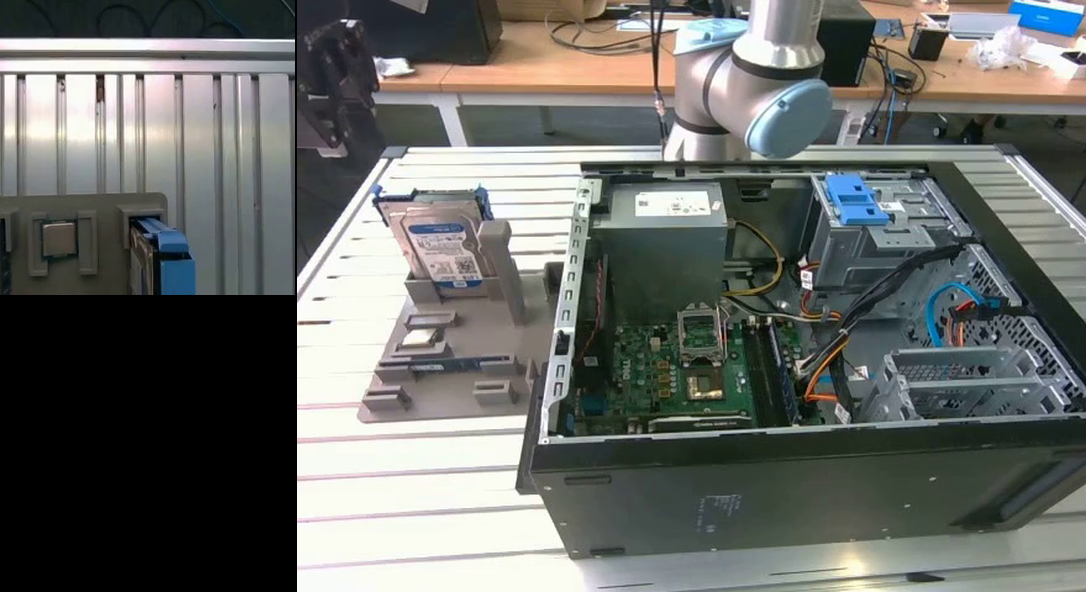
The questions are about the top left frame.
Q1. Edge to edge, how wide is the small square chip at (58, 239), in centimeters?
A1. 3.0cm

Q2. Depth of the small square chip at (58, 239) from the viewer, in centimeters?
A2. 35.3cm

